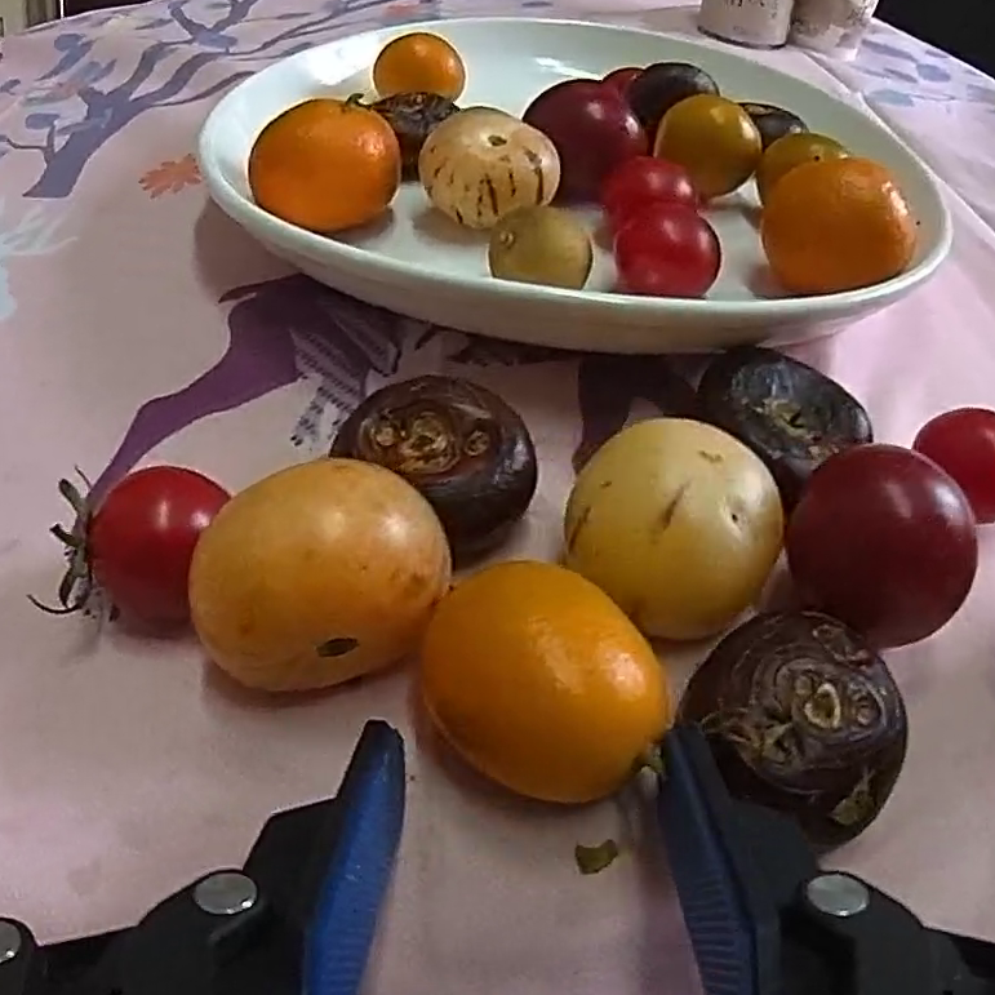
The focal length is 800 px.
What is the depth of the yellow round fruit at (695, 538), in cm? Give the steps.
Real size ≈ 3.9 cm
Edges: (596, 453), (758, 593)
Apparent size = √((758 - 596)² + (593 - 453)²) = 214 px
Distance from the camera = focal length · real size / apparent size = 800 · 3.9 / 214 = 14.6 cm
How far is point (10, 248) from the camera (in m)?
0.229
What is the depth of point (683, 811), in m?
0.100
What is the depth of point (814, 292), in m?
0.209
